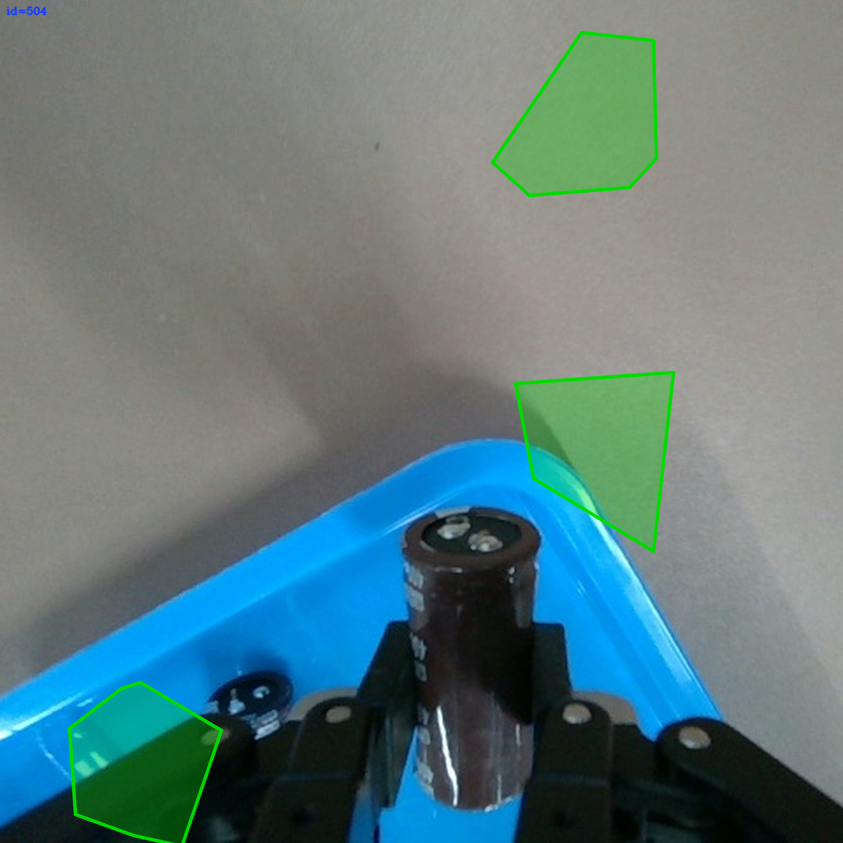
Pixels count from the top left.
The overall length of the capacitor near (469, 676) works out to 0.07 metres.
